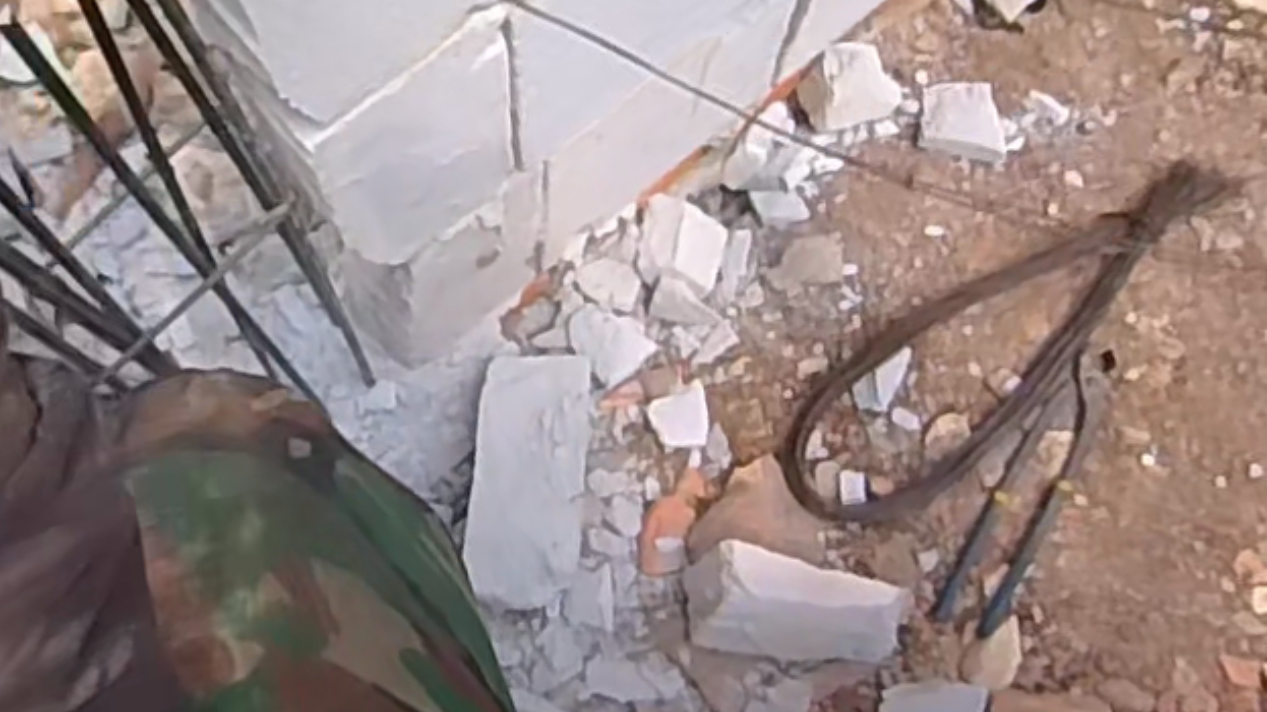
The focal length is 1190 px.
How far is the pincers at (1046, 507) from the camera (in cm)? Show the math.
Endpoints: (1113, 355), (974, 635)
Real span ~ 22.7 cm
Apparent span = sqrt((1113 - 974)**2 + (635 - 355)**2) = 313 px
Depth = focal length * real span / apparent span = 1190 * 22.7 / 313 = 86.3 cm
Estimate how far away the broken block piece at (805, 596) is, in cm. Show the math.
Endpoints: (682, 585), (896, 639)
Real span ~ 14.8 cm
Apparent span = sqrt((896 - 682)**2 + (639 - 585)**2) = 221 px
Depth = focal length * real span / apparent span = 1190 * 14.8 / 221 = 79.7 cm
